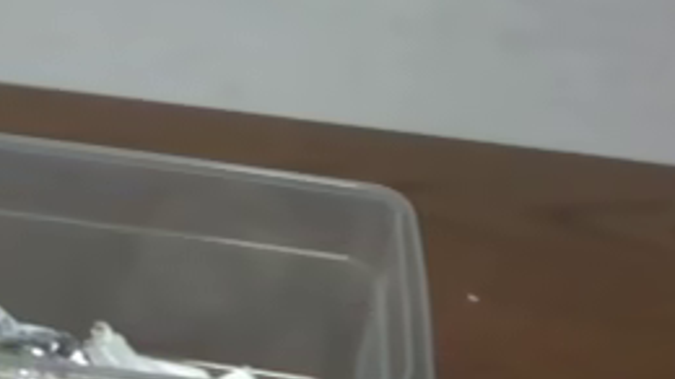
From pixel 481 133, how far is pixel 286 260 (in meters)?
0.323

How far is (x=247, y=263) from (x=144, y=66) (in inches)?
12.21

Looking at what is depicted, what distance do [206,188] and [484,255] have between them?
0.698 ft

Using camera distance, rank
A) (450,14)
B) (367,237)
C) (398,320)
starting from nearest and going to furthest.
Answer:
(398,320), (367,237), (450,14)

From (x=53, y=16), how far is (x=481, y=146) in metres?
0.326

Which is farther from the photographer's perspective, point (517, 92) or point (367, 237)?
point (517, 92)

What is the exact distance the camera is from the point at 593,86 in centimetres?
61.8

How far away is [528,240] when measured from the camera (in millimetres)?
517

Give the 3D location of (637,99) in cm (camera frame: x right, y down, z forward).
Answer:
(21.8, -6.6, 62.2)

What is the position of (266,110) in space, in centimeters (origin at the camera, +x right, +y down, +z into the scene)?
(-5.4, -5.9, 62.9)

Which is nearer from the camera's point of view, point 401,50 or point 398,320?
point 398,320

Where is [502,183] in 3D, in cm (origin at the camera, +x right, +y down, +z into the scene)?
(11.2, -0.5, 58.0)

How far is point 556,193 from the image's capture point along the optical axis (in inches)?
22.81

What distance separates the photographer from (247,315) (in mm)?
360

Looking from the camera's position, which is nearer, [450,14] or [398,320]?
[398,320]

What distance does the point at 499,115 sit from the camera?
62.8cm

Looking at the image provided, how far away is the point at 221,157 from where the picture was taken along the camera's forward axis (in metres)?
0.561

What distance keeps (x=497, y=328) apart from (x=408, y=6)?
10.07 inches

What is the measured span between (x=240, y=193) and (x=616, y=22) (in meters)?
0.369

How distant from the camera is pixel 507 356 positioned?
41.7 centimetres

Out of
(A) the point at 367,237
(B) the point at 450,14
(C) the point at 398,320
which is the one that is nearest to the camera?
(C) the point at 398,320

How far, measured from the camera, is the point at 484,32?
60.1cm

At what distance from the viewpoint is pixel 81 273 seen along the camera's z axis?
355mm
